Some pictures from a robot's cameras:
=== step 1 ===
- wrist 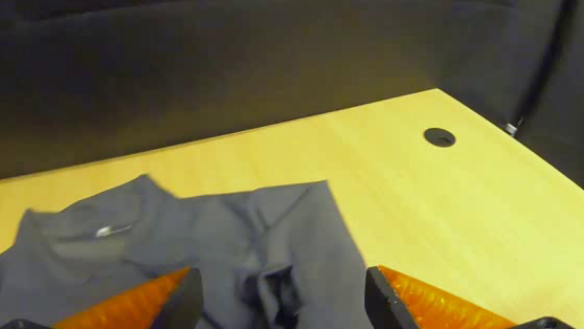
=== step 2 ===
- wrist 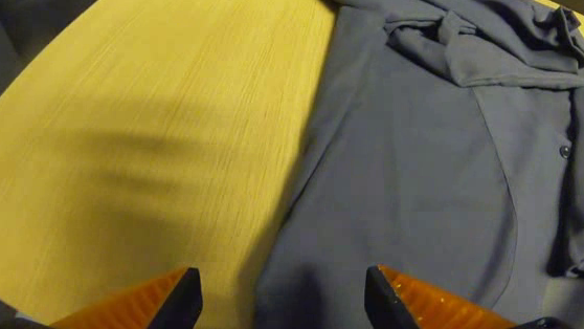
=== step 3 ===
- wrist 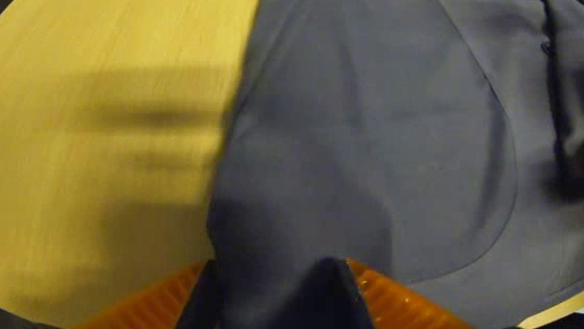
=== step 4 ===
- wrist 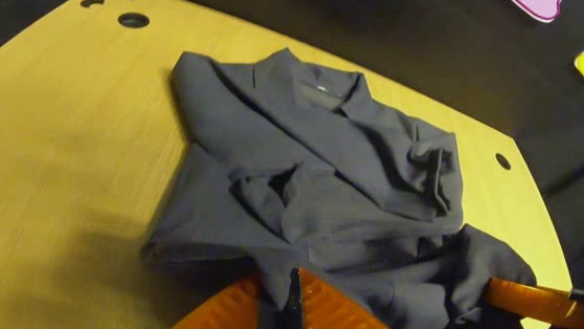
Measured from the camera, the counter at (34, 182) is 0.25 m away.
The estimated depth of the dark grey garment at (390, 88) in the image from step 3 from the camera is 0.19 m.
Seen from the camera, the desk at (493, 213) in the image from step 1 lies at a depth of 0.35 m.
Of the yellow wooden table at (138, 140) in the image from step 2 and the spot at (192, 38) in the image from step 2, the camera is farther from the spot at (192, 38) in the image from step 2.
